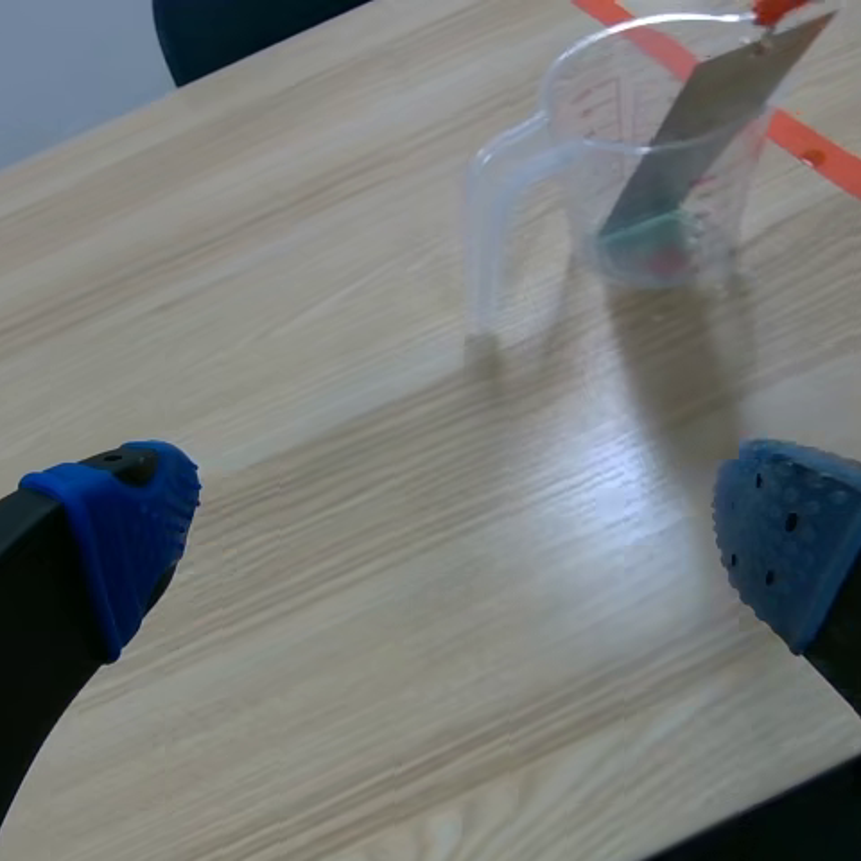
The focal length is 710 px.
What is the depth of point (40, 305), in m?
0.44
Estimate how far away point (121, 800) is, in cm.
25.5
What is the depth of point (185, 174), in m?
0.48
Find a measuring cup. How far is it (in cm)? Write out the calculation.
Pixel: (607, 97)
Endpoints: (583, 40), (637, 285)
Span in the image = sqrt((637 - 583)^2 + (285 - 40)^2) = 251 px
Physical span ≈ 10.9 cm
Depth = focal length * physical span / span in the image = 710 * 10.9 / 251 = 30.8 cm
